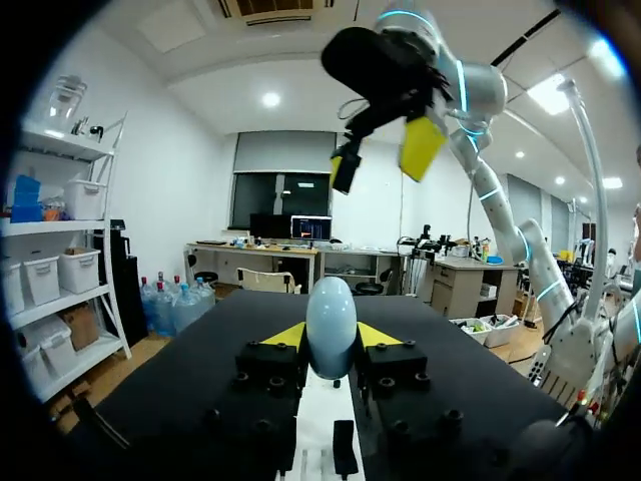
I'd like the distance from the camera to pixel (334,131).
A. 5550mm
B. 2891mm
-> B.
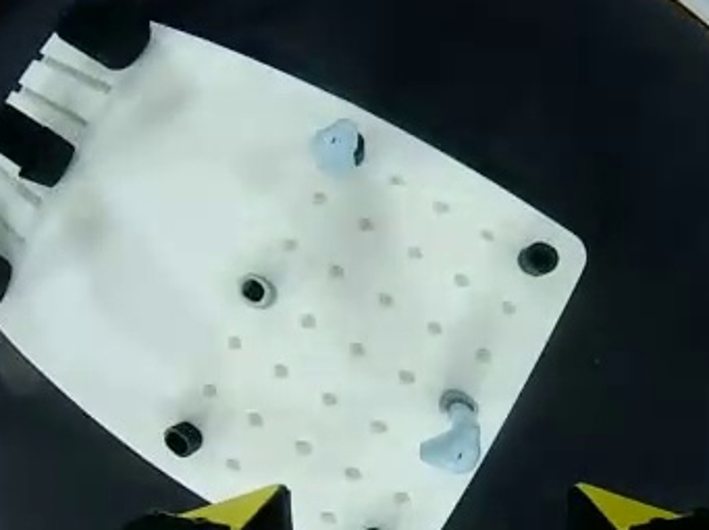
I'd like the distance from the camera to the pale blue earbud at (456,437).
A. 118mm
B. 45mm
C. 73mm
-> A.
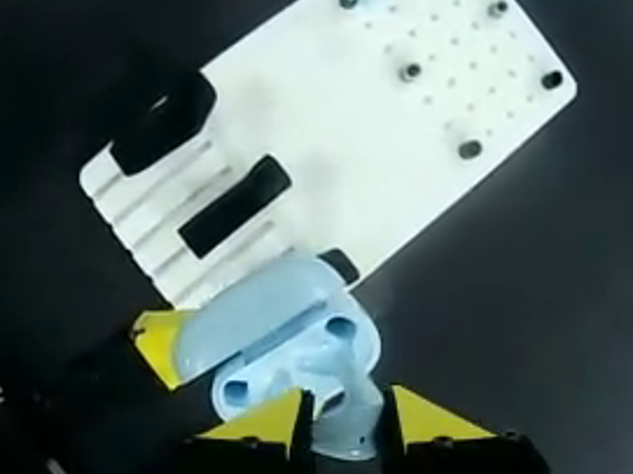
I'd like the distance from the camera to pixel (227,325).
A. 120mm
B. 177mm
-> A.
